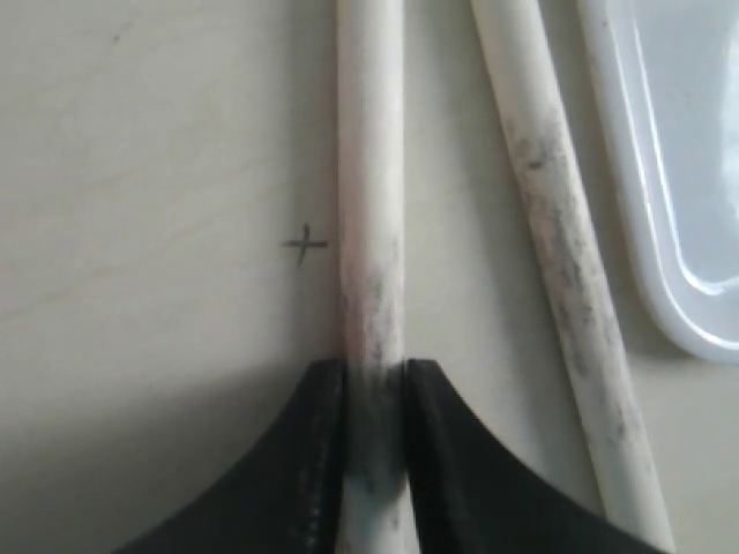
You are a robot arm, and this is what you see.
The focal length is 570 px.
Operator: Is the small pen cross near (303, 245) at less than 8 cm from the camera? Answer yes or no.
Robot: no
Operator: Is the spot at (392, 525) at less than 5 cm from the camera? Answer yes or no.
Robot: no
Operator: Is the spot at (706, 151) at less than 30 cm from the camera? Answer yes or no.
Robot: yes
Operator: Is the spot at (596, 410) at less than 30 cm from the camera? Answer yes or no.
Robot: yes
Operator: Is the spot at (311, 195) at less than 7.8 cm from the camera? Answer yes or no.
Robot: no
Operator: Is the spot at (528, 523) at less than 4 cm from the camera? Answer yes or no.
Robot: no
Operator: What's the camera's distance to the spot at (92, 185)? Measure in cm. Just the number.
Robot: 11.2
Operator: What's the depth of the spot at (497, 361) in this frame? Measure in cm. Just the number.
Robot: 13.6
